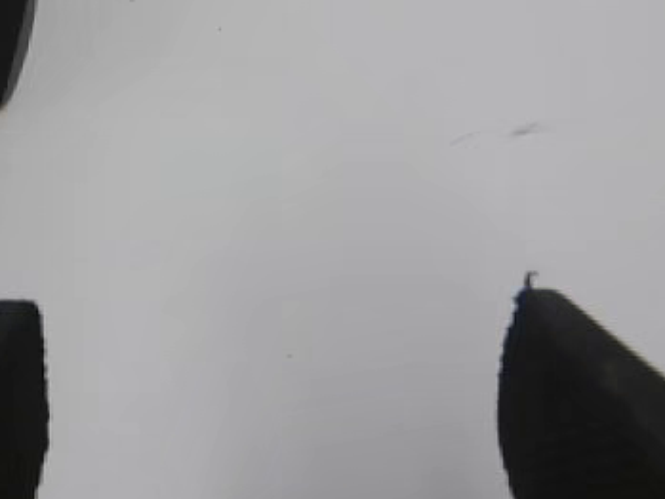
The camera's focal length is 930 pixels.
the spot at 393,18 further than 30 cm from cam
yes
Pick the farther one: the spot at 370,191 or the spot at 563,341.
the spot at 370,191
The spot at 69,303 — depth?
35.1 cm
Camera-to-spot at 164,439 range?
32.9 cm
Estimate the true distance between the spot at 364,259 and the spot at 393,18.
12.3 cm
For this image, determine the depth of the spot at 79,54.
40.5 cm
